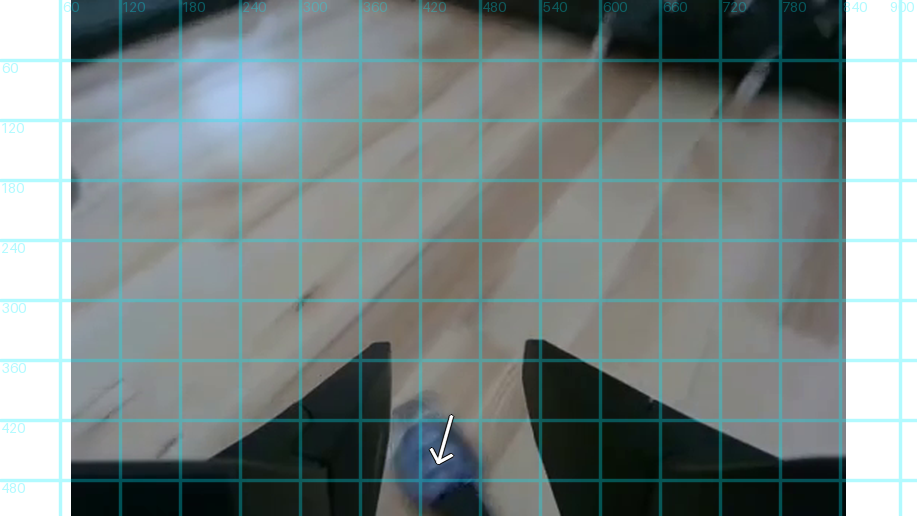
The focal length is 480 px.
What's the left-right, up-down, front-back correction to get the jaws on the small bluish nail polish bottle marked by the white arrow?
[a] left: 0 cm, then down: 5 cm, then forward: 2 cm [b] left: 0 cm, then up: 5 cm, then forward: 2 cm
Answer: [a]
